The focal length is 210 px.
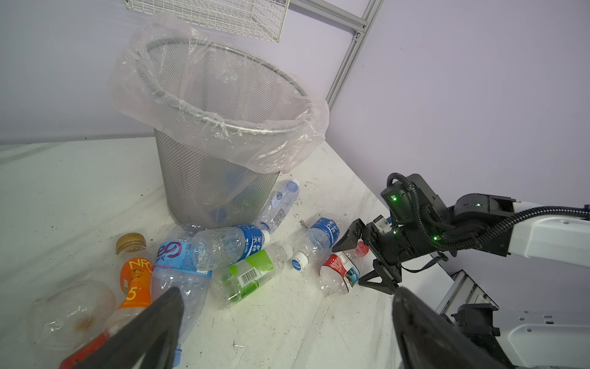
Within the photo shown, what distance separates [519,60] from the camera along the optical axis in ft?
1.586

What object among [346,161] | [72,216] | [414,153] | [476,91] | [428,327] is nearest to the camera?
[428,327]

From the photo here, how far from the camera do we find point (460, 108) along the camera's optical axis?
0.583 metres

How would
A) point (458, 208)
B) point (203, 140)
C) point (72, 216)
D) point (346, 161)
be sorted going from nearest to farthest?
point (203, 140) → point (458, 208) → point (72, 216) → point (346, 161)

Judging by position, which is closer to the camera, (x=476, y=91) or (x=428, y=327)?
(x=428, y=327)

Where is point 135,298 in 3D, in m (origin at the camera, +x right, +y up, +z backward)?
(-0.196, -0.140, -0.264)

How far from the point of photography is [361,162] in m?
0.856

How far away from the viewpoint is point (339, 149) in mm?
936

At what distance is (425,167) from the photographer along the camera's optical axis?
0.675 m

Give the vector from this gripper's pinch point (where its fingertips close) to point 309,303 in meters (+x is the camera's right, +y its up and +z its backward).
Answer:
(0.042, -0.180, -0.324)

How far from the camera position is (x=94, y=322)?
0.291m

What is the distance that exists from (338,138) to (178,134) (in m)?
0.774

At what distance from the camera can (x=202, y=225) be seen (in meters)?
0.405

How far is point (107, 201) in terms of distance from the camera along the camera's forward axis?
0.416 m

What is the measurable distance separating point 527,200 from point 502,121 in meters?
0.194

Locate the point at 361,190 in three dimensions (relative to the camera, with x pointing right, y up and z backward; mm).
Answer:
(257, -32, -746)

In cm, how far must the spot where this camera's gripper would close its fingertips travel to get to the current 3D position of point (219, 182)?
26.2

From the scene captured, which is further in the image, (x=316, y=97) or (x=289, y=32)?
(x=289, y=32)

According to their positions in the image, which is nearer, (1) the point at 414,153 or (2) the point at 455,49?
(2) the point at 455,49

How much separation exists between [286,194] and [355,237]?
0.686 feet

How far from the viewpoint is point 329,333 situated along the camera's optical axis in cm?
39.4

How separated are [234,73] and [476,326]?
0.616 metres

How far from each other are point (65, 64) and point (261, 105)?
396mm

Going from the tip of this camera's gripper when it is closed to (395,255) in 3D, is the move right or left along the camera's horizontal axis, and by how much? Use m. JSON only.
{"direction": "right", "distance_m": 0.197}

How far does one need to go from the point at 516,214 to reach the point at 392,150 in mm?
510

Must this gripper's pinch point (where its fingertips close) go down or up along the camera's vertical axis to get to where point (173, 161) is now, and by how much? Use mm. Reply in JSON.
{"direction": "up", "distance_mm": 78}

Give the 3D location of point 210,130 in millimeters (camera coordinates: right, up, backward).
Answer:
(-91, 54, -237)
